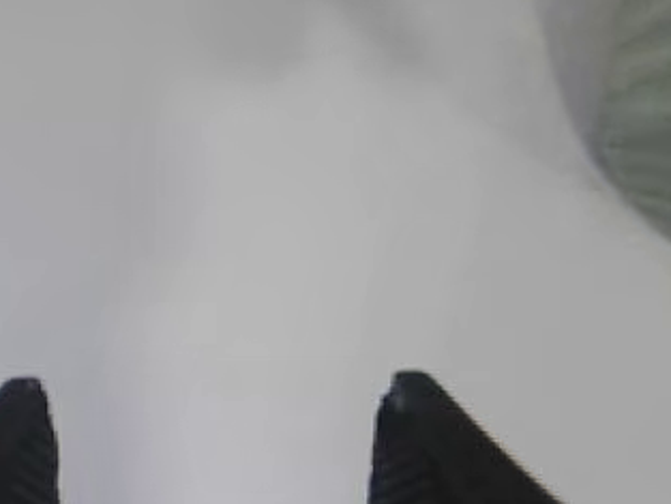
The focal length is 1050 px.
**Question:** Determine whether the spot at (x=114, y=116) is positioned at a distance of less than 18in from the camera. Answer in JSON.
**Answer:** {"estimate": true}

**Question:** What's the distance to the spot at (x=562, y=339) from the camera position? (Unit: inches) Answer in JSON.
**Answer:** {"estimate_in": 11.1}

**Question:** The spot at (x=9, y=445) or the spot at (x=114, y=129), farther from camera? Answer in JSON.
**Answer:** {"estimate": "spot at (x=114, y=129)"}

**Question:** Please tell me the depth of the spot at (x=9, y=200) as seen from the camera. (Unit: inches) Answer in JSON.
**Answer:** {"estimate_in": 10.3}

